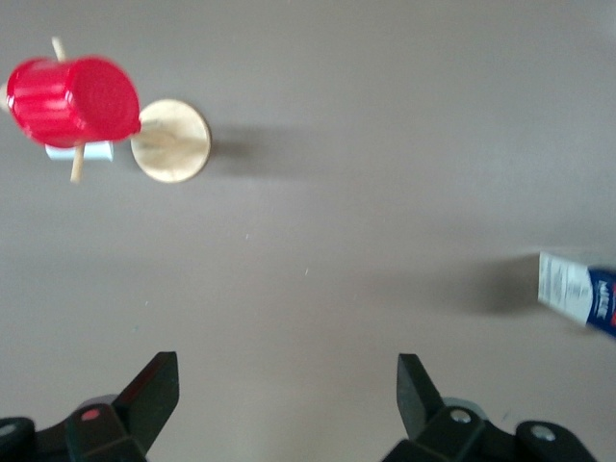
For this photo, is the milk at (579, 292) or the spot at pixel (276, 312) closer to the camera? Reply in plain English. Of the milk at (579, 292) and the spot at pixel (276, 312), the lower depth value goes to the milk at (579, 292).
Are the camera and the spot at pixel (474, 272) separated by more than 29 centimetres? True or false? true
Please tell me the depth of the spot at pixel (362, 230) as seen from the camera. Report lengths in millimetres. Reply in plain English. The spot at pixel (362, 230) sits 576 millimetres from the camera.
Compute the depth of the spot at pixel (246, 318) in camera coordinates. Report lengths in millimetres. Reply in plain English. The spot at pixel (246, 318) has a depth from the camera of 609 millimetres.
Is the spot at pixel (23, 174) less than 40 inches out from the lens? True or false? true
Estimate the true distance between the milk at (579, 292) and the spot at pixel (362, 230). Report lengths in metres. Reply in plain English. The segment joining the milk at (579, 292) and the spot at pixel (362, 230) has a length of 0.293 metres.
